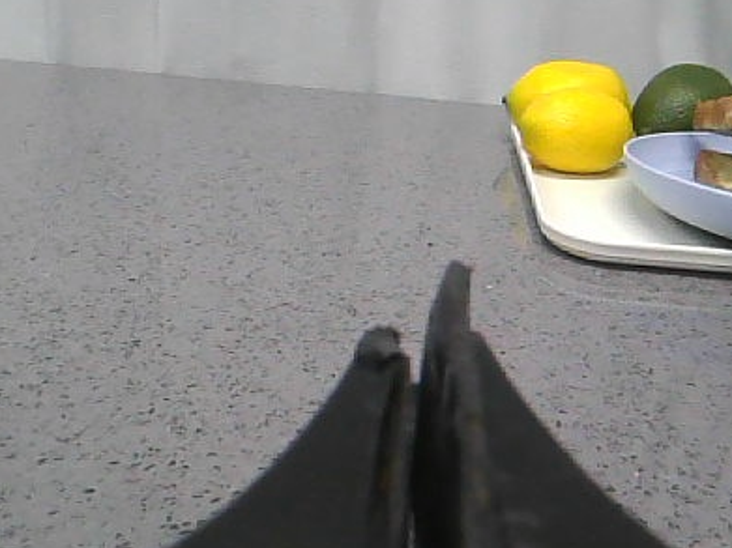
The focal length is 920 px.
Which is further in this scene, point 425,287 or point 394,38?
point 394,38

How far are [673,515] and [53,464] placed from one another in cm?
18.3

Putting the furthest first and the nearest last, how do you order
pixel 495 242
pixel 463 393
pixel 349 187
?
1. pixel 349 187
2. pixel 495 242
3. pixel 463 393

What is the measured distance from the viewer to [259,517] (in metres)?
0.075

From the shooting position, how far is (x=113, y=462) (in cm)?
28.5

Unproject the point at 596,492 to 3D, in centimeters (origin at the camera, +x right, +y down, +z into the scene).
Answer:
(2.0, 1.9, 8.0)

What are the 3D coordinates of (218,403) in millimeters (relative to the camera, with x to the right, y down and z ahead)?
(-49, 43, 318)

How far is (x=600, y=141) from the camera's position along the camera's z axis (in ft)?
1.861

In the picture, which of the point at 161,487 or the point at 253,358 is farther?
the point at 253,358

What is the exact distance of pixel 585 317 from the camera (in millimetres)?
395

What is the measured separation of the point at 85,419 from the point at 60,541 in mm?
57

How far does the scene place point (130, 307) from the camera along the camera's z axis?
0.380 metres

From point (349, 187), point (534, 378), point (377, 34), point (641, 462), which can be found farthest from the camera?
point (377, 34)

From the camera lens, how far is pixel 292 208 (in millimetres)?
499

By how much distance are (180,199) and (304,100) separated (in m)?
0.264

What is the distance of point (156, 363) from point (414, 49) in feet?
1.642

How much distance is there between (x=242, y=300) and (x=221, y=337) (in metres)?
0.035

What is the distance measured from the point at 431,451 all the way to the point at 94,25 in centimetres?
74.8

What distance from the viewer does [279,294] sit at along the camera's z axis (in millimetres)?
399

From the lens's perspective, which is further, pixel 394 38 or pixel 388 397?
pixel 394 38

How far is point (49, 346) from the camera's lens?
346 millimetres

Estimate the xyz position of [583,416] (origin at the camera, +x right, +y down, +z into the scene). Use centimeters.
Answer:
(7.6, 5.0, 32.3)

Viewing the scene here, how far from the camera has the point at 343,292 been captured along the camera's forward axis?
0.402 m
